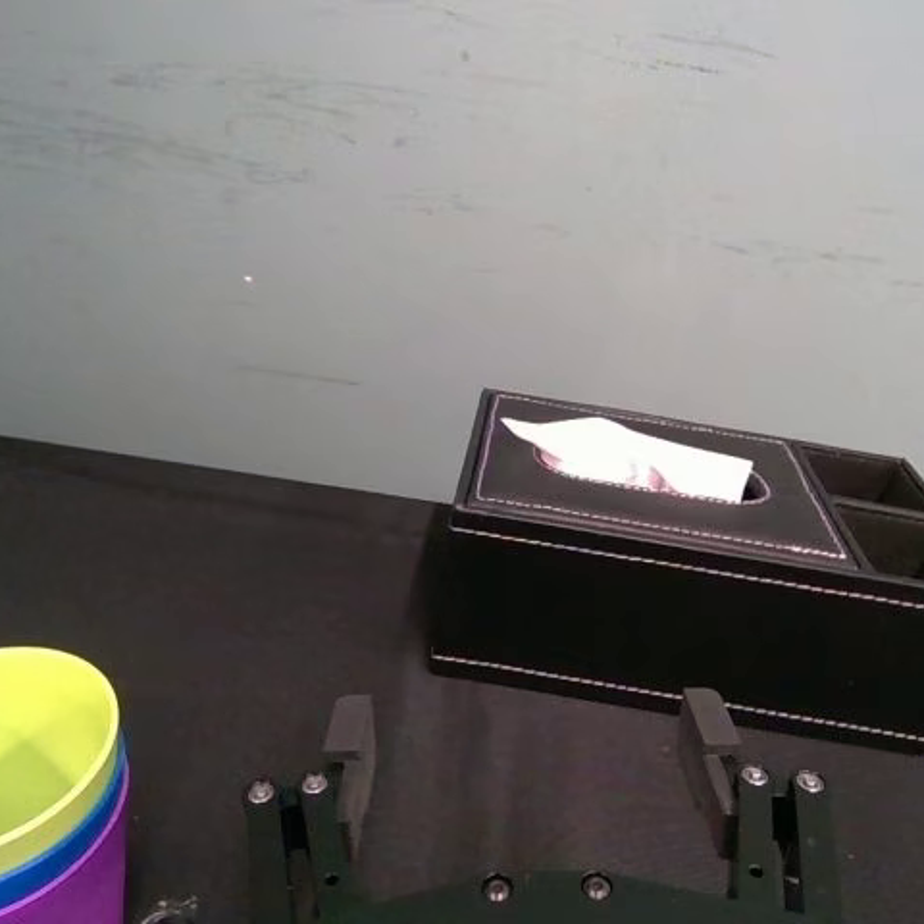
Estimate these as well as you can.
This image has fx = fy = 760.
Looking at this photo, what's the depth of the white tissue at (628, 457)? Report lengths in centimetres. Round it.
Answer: around 36 centimetres
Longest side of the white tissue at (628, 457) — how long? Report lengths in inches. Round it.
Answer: around 4 inches
